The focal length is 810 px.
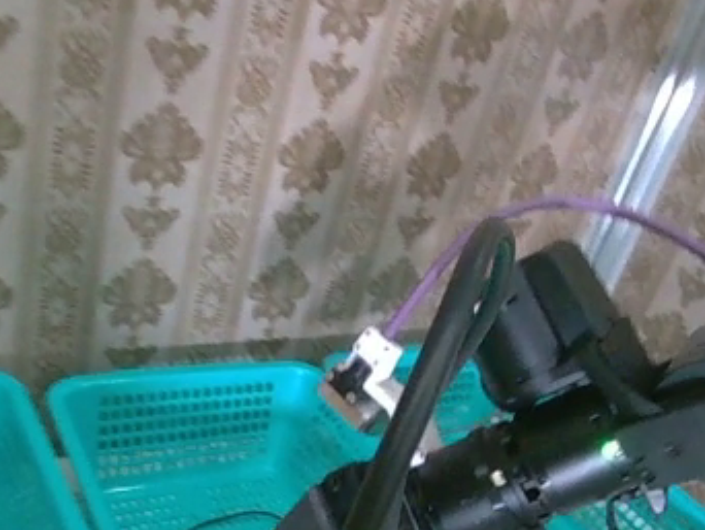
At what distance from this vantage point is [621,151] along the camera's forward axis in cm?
94.8

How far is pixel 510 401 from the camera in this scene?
0.39 metres

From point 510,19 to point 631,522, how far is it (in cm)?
49.2

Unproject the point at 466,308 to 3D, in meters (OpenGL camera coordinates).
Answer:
(0.012, -0.005, -0.085)

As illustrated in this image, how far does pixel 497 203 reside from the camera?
0.88m

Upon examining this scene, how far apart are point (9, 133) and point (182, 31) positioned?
0.15m

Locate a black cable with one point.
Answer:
(405,415)

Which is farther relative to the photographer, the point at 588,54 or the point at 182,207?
the point at 588,54

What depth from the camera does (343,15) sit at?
26.81 inches

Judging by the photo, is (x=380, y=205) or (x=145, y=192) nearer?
(x=145, y=192)

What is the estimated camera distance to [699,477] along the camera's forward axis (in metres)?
0.34

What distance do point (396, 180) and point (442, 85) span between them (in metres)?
0.10

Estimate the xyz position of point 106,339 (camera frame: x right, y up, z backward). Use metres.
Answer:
(-0.219, -0.066, -0.702)

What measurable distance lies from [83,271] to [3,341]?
0.291ft

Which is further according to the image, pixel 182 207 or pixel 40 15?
pixel 182 207

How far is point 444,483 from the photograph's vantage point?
400 millimetres

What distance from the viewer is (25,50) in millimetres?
562

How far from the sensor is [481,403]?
92.3cm
